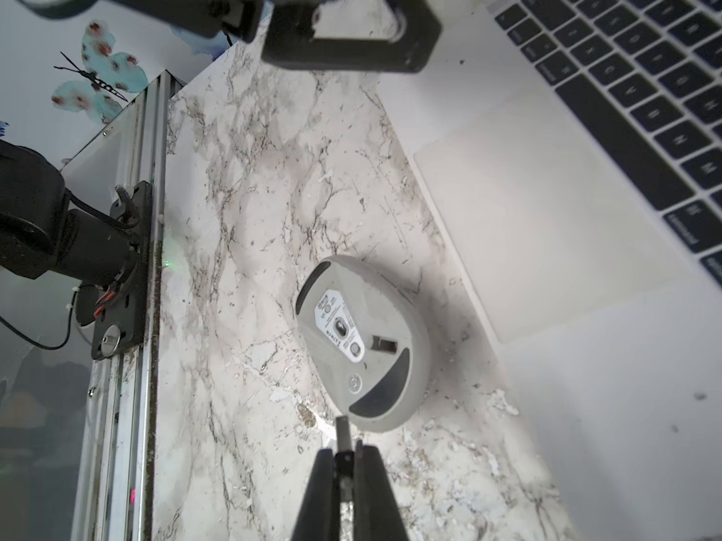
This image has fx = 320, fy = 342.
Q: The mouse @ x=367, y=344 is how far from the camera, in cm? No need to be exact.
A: 16 cm
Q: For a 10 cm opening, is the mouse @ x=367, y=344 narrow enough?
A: yes
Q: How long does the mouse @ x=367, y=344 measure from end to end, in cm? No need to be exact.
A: 9 cm
